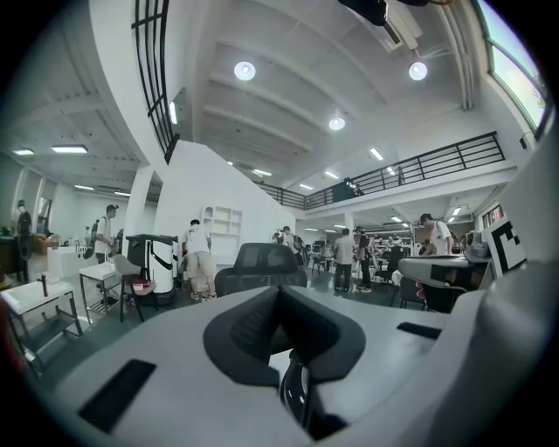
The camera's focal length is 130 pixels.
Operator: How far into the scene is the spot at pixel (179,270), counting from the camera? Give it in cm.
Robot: 267.6 cm.
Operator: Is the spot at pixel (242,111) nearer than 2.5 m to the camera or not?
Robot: no
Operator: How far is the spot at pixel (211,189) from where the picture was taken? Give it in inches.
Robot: I'd say 137.1 in.
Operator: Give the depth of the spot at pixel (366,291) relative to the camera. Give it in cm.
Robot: I'd say 314.1 cm.
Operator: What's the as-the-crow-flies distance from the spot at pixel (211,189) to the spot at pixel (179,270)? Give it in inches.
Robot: Roughly 90.0 in.
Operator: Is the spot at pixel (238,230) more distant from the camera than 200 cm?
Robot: yes
